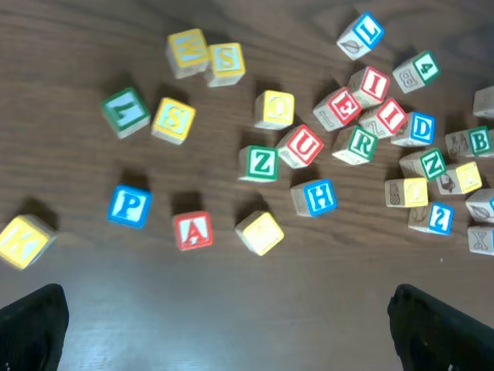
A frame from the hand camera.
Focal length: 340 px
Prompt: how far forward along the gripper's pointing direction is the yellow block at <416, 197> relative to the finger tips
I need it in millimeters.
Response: 241 millimeters from the fingertips.

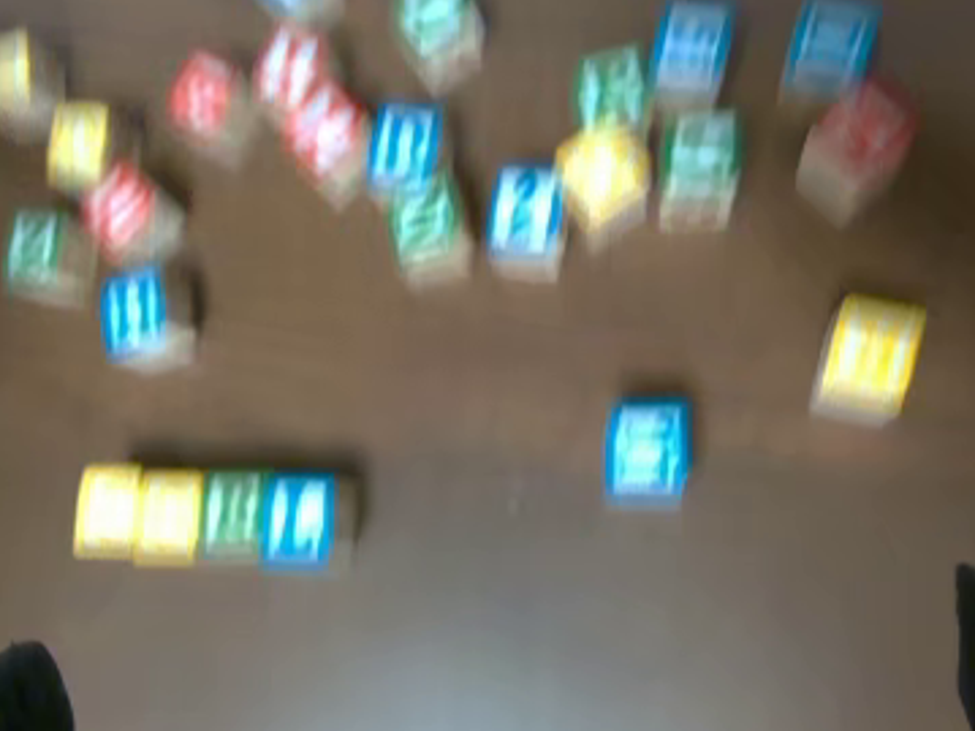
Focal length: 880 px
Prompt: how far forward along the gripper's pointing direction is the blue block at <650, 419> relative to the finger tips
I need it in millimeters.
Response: 235 millimeters from the fingertips.

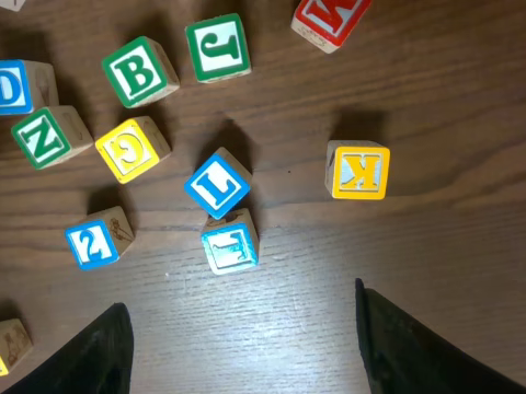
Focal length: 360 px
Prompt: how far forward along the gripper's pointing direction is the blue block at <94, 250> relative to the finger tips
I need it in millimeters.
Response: 123 millimeters from the fingertips.

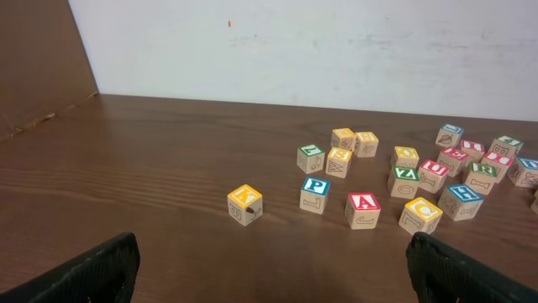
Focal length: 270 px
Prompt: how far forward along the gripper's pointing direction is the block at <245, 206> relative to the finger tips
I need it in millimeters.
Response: 175 millimeters from the fingertips.

